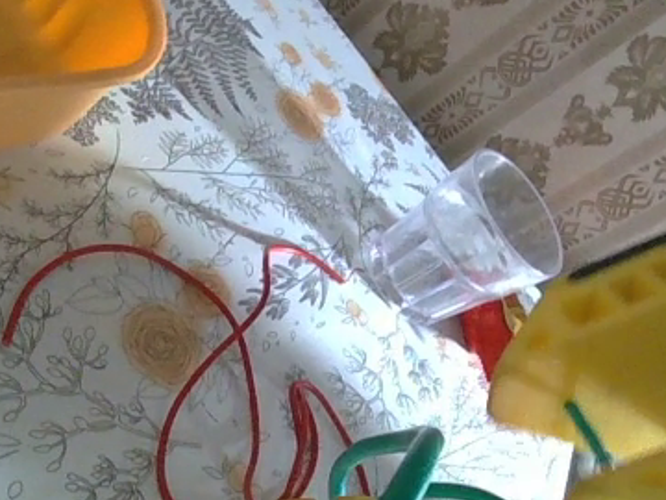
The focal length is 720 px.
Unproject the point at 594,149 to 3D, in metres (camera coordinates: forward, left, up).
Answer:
(0.598, -0.214, 0.082)

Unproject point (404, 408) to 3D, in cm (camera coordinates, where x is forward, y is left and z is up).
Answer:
(40.3, -4.0, -8.9)

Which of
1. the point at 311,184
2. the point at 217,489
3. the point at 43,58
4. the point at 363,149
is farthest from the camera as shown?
the point at 363,149

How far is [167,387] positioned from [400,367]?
163mm

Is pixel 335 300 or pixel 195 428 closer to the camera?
pixel 195 428

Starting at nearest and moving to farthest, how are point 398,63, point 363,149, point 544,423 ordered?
1. point 544,423
2. point 363,149
3. point 398,63

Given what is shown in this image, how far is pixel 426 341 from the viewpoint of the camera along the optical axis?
1.481 ft

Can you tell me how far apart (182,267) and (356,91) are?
259 millimetres

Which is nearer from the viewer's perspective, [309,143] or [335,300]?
[335,300]

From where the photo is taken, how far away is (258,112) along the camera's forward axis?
1.450 feet

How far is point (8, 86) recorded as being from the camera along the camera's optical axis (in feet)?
0.758

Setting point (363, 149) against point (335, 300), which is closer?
point (335, 300)

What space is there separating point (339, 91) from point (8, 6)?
0.250 m

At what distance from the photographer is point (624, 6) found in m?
0.546

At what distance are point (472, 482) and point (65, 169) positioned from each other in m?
0.279

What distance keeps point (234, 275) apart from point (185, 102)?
106 mm

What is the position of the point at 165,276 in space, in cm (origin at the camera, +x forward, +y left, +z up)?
(32.6, 7.6, -1.2)

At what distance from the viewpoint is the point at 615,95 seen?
1.887ft

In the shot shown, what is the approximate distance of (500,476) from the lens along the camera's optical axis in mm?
436

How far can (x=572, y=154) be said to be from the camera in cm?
60.7

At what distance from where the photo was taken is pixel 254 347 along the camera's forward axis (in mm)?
343

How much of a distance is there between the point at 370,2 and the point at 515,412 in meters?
0.523

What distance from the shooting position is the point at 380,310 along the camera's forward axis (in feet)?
1.415
